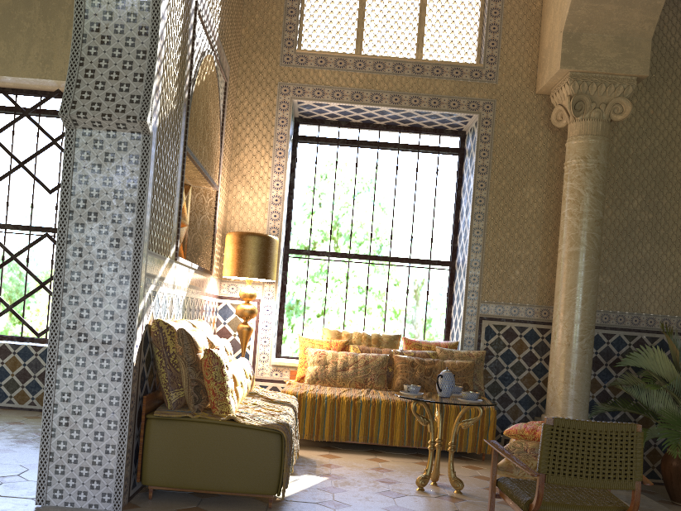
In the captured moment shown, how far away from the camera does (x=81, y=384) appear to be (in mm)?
5856

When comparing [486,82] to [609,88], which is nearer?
[609,88]

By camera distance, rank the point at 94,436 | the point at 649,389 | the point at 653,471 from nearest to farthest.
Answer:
the point at 94,436, the point at 649,389, the point at 653,471

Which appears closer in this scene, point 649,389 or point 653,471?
point 649,389

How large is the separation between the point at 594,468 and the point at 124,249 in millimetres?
3899

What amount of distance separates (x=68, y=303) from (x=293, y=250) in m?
6.26

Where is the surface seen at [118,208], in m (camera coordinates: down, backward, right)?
(-0.38, -5.99, -1.81)

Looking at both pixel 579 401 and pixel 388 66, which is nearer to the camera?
pixel 579 401

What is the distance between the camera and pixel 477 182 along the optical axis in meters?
11.2

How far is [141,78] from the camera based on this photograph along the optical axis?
6036mm

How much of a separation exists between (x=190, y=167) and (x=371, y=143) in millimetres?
4401

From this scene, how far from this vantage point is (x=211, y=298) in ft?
33.2

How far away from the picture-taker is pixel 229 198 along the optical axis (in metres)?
11.1

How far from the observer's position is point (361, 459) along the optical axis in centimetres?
898

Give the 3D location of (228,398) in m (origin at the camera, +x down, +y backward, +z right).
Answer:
(1.28, -6.45, -1.00)

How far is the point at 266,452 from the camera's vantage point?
20.4 feet

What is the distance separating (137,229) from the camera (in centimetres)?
596

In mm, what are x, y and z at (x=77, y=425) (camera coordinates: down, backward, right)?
(1382, -5825, -2144)

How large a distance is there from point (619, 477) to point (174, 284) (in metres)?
4.67

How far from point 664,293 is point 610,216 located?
4.67 ft

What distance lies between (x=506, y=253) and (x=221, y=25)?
5190 mm

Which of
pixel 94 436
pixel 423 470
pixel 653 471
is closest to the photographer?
pixel 94 436

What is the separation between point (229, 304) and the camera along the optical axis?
10919 mm
